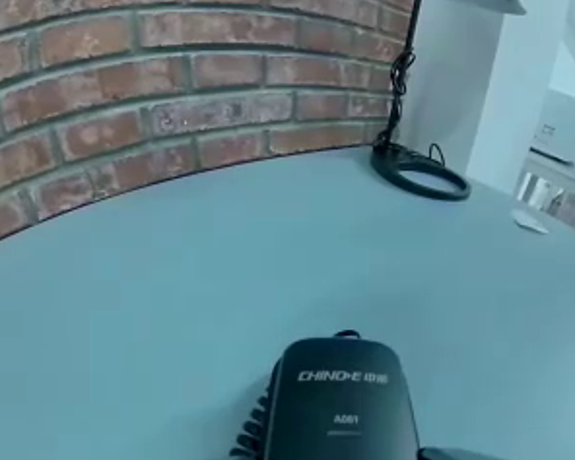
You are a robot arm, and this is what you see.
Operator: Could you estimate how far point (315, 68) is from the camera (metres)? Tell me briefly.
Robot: Around 0.503 m.
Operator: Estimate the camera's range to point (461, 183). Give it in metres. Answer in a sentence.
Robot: The camera is 0.452 m from point (461, 183).
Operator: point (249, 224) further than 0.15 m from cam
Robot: yes
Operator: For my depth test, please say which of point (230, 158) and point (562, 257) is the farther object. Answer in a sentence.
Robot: I think point (230, 158).
